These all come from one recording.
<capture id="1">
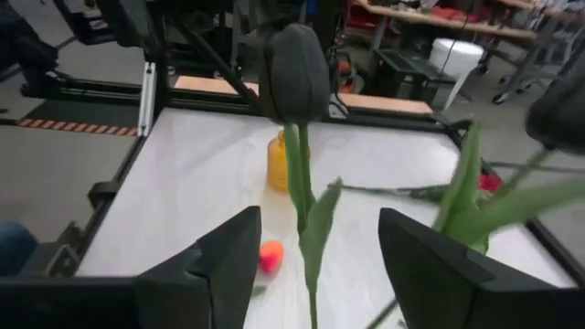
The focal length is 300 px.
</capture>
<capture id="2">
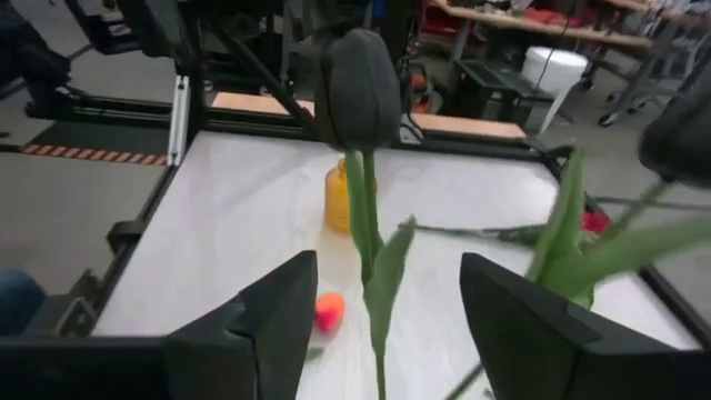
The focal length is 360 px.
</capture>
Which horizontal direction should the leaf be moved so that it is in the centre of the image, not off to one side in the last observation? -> Left
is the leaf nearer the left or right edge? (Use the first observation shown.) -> Right
